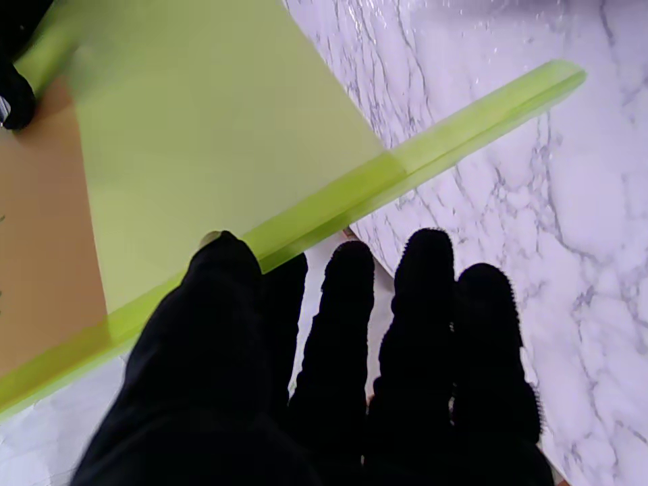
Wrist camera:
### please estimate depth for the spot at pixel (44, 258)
~7 in.

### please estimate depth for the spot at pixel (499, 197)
~12 in.

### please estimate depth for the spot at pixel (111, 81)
~8 in.

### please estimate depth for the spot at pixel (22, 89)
~8 in.

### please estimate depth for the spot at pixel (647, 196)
~8 in.

